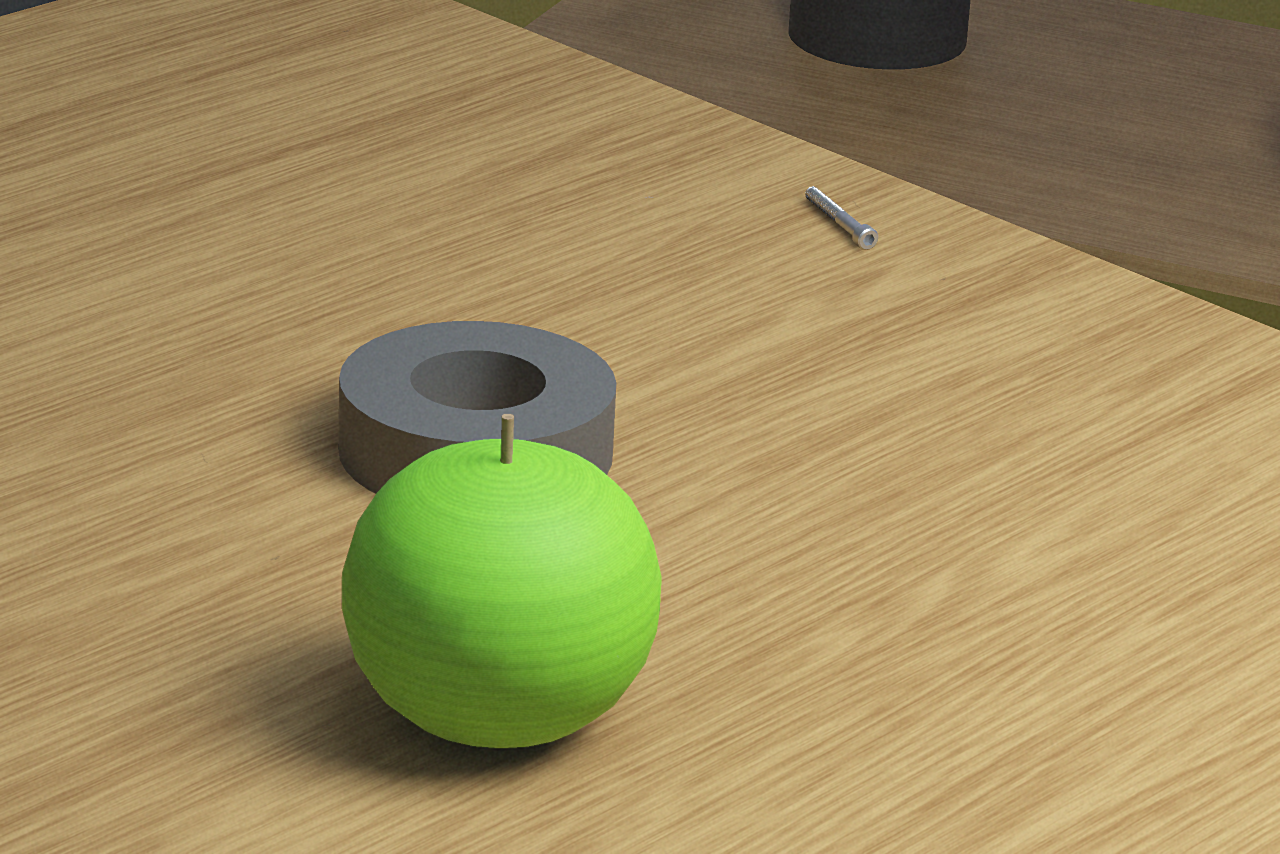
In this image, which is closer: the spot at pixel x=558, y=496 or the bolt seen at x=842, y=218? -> The spot at pixel x=558, y=496.
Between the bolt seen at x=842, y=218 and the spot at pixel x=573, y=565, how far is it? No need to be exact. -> 12 inches.
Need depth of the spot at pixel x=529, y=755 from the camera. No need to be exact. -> 32 inches.
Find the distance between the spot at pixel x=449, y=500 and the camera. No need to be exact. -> 31 inches.
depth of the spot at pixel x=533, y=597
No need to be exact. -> 30 inches.
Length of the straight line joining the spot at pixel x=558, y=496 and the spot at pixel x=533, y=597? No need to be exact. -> 1 inch.
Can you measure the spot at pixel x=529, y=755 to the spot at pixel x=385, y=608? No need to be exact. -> 2 inches.
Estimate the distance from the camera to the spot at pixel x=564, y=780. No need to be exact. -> 31 inches.
